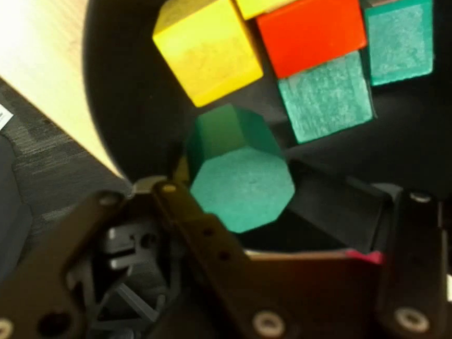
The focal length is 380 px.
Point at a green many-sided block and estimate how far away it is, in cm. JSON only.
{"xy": [242, 189], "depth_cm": 14.6}
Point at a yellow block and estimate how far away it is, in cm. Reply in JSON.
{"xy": [202, 39], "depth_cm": 14.5}
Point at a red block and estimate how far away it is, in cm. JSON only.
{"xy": [311, 30], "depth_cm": 14.4}
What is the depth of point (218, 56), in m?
0.147
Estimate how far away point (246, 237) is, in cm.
18.8
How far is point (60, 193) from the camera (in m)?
1.359
